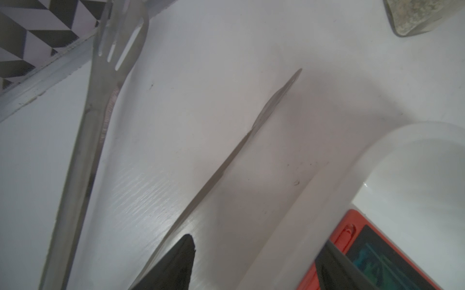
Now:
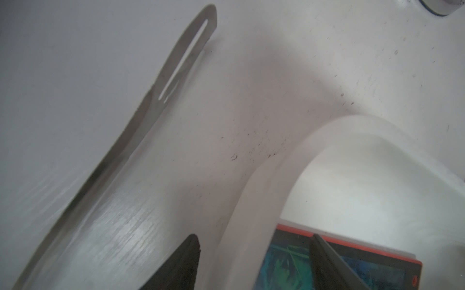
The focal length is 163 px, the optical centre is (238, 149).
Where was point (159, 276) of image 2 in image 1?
on the gripper
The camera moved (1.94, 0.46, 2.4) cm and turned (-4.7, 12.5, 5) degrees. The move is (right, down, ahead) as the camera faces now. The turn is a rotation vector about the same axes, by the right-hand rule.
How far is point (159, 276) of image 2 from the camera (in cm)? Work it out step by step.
Same point in image 1: it moves with the camera, so can't triangulate
Depth ≈ 6.0 cm
